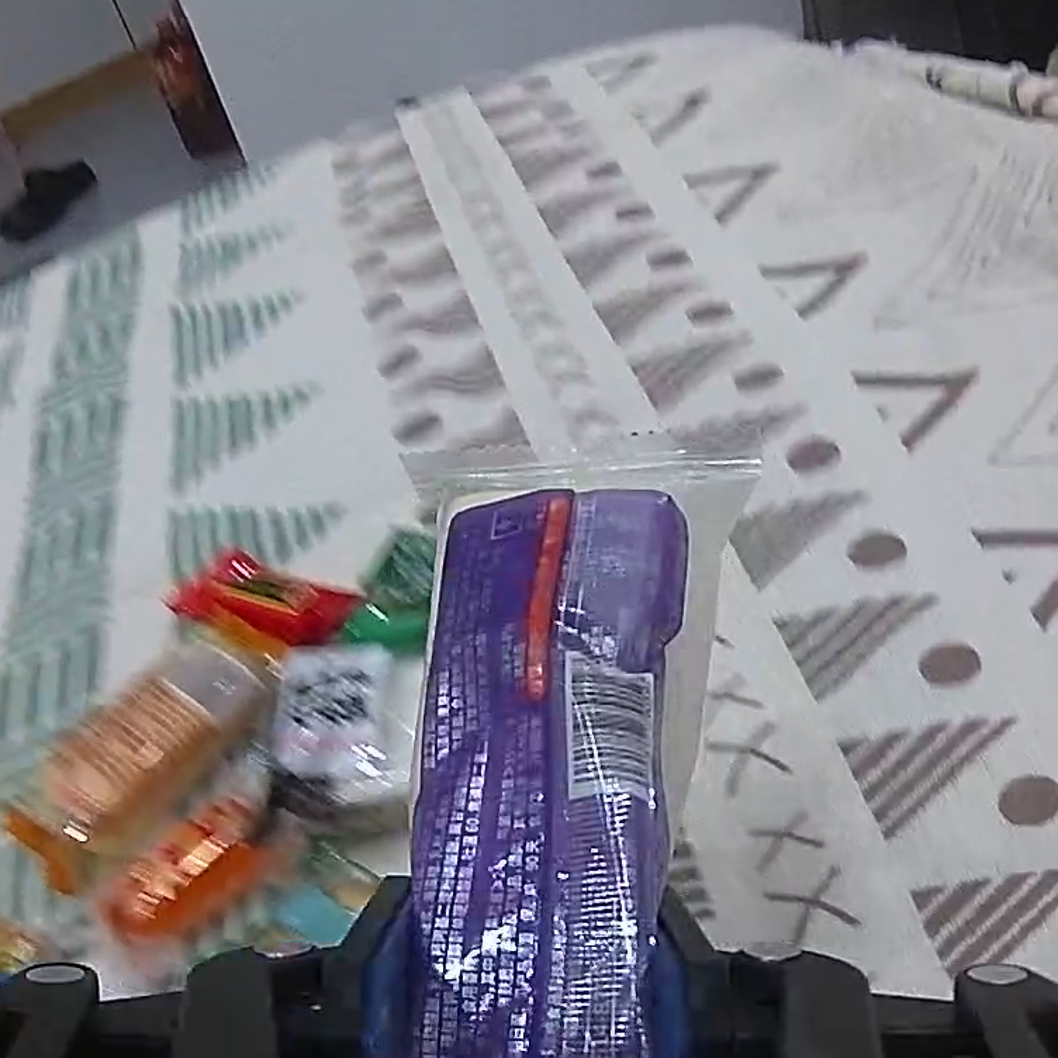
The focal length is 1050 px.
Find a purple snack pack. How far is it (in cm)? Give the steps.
Position in the image: (546, 795)
Edge pixels: (415, 802), (665, 812)
Apparent size = sqrt((665 - 415)**2 + (812 - 802)**2) = 250 px
Physical size ~ 3.2 cm
Distance = focal length * physical size / apparent size = 1050 * 3.2 / 250 = 13.4 cm
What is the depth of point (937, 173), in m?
0.386
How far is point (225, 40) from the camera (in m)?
1.303
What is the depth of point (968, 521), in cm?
30.2
